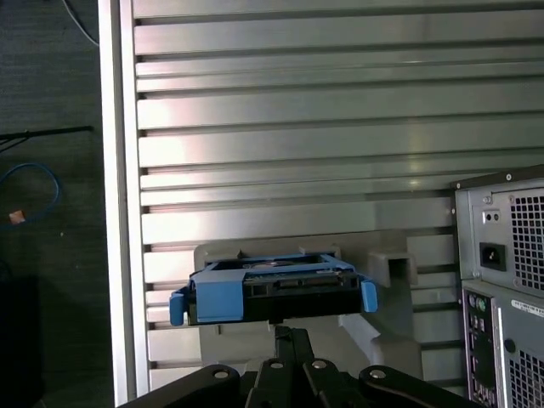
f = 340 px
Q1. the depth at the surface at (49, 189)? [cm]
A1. about 116.8 cm

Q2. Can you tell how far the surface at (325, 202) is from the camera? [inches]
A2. about 13.8 in

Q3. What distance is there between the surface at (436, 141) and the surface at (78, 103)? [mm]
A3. about 1234 mm

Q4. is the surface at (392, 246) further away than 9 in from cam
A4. yes

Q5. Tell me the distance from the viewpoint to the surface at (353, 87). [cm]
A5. about 35.5 cm

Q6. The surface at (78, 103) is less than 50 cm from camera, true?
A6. no

